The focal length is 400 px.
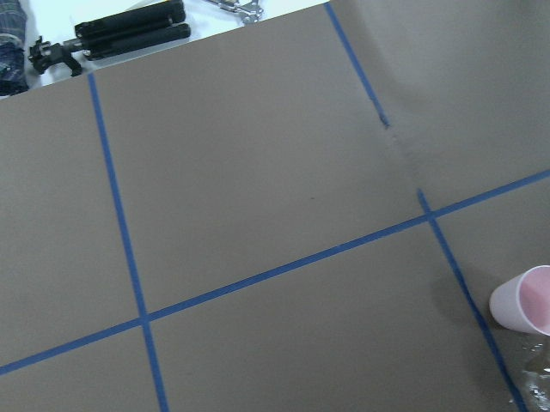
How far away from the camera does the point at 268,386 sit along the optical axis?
19.03 inches

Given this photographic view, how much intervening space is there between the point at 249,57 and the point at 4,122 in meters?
0.388

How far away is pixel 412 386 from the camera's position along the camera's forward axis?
48.1 cm

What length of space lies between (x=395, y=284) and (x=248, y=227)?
0.208m

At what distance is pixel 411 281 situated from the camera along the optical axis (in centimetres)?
52.1

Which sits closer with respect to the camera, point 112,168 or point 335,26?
point 112,168

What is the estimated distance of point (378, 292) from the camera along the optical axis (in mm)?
517

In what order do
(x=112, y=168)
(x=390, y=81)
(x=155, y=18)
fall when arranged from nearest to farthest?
(x=112, y=168) < (x=390, y=81) < (x=155, y=18)

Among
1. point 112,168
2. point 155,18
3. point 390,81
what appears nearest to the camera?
point 112,168

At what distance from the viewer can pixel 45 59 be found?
2.308ft

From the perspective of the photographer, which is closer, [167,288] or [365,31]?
[167,288]

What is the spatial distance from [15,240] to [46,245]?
4.6 cm

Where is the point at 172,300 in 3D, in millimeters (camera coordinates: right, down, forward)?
(-133, 120, 517)

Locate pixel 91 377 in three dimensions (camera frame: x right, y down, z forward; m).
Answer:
(-0.226, 0.208, 0.489)

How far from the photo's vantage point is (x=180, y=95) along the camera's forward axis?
61.6 cm

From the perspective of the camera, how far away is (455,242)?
53.7 cm

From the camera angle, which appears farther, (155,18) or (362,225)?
(155,18)

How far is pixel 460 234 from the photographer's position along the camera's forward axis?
54.0cm

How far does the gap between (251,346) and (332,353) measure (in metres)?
0.100

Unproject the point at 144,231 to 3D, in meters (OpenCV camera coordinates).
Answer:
(-0.179, 0.031, 0.548)

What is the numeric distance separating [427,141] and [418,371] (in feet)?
1.039

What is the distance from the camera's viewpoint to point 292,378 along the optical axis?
48.6 centimetres

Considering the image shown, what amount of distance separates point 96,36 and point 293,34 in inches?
14.03
